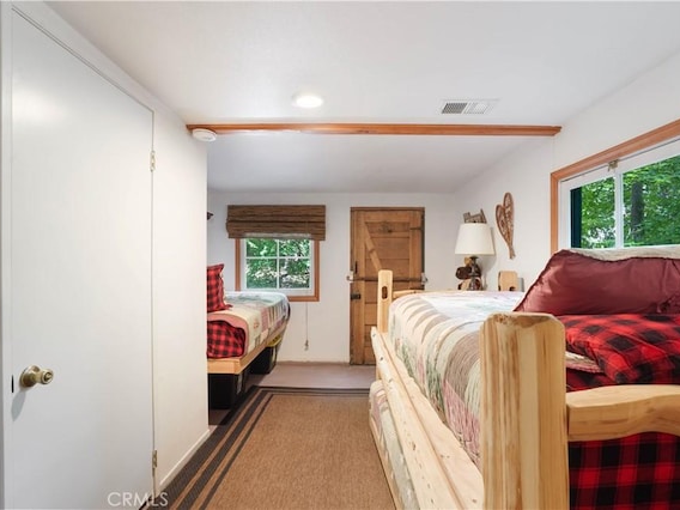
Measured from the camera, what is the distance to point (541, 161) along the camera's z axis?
2.09m

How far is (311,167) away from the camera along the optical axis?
295cm

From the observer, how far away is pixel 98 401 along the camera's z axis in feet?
4.27

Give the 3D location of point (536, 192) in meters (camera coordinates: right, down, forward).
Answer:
(1.40, -0.45, 2.15)

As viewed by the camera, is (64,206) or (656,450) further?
(64,206)

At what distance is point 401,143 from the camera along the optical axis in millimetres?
2345

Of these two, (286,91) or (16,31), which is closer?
(16,31)

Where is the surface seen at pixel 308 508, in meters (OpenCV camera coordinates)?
(-0.16, 1.33, 1.62)

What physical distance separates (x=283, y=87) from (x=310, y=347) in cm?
330

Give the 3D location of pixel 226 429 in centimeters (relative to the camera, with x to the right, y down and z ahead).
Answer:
(-87, 134, 240)

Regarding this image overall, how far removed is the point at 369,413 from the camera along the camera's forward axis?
2544mm

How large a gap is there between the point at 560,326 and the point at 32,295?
4.72 feet

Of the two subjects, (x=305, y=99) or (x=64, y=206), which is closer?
(x=64, y=206)

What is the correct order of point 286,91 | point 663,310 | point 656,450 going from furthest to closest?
1. point 286,91
2. point 663,310
3. point 656,450

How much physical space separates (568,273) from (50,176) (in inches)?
64.8

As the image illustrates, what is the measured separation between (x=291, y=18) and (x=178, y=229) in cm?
132

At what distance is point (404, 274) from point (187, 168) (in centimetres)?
292

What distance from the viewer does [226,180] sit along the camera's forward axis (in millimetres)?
3472

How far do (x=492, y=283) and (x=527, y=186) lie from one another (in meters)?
0.98

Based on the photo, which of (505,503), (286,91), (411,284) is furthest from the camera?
(411,284)

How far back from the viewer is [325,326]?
13.5 ft

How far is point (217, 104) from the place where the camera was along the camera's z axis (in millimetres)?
1717

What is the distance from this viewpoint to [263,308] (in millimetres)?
3015
